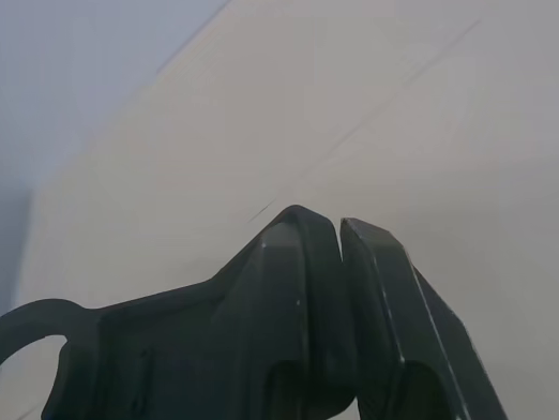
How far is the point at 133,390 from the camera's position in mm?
86

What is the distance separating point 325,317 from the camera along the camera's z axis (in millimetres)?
70

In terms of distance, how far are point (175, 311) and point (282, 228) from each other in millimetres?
31

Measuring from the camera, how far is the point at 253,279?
0.230 ft

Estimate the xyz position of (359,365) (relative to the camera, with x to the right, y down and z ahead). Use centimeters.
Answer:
(1.3, 2.5, 6.6)

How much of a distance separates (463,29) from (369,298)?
0.930ft

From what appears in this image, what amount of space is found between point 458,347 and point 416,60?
0.278m

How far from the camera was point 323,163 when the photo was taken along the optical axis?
30.6 cm

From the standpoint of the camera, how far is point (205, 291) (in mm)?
101

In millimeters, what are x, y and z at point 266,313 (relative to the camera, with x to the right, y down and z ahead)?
(-2, 15, 63)

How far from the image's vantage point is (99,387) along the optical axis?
0.304ft

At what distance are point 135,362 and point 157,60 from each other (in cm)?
52.2

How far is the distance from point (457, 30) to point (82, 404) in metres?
0.308

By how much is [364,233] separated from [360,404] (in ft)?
0.101

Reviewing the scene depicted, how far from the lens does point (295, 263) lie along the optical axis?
0.073m

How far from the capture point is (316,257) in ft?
0.267

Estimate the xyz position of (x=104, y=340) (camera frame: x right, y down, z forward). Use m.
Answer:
(-0.040, 0.030, 0.097)

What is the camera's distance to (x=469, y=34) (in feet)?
0.922
